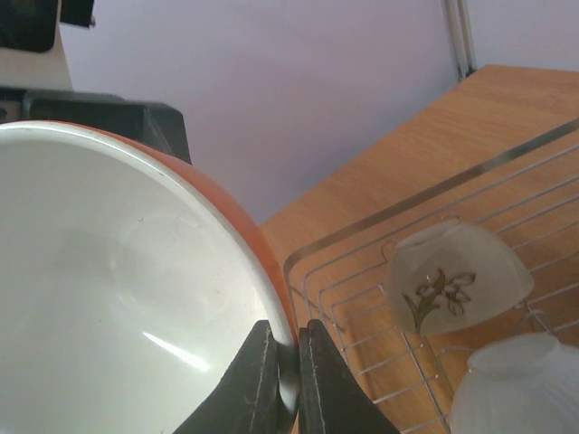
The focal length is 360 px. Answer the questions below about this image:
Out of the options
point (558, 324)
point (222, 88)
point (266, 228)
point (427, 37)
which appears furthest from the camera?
point (427, 37)

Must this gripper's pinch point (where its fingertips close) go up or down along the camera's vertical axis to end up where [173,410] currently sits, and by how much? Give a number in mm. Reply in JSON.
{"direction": "down", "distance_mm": 35}

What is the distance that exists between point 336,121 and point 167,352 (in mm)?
610

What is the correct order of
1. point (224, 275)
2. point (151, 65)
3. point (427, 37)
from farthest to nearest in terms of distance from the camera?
point (427, 37)
point (151, 65)
point (224, 275)

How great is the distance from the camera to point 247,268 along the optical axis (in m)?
0.08

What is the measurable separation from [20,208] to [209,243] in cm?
6.2

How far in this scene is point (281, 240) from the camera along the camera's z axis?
58.3 centimetres

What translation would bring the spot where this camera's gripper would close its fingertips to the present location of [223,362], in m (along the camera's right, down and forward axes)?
(-0.022, 0.017, 0.027)

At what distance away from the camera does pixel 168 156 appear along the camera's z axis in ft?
0.29

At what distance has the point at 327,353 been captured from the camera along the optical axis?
0.07 m

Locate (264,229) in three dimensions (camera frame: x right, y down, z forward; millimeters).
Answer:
(-39, 26, 632)

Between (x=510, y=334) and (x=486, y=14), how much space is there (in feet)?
1.88

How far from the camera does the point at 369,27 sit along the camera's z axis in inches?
24.63

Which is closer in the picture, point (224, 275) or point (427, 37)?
point (224, 275)

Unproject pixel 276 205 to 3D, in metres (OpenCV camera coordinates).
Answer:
(-0.021, -0.017, 0.703)

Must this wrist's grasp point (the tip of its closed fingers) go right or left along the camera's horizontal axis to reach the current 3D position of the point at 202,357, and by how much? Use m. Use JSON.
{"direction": "left", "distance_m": 0.031}

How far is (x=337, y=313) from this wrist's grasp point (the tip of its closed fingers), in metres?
0.35

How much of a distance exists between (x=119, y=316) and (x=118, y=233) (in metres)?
0.03

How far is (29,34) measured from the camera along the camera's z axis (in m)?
0.15

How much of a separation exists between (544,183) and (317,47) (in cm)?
40.2

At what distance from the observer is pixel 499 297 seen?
0.25 metres

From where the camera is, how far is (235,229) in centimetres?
7.7

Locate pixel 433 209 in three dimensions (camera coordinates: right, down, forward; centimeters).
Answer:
(19.8, -0.7, 47.7)

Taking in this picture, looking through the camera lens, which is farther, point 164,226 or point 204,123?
point 204,123

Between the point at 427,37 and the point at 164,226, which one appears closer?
the point at 164,226

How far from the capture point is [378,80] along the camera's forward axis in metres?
0.68

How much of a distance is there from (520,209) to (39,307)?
1.526 ft
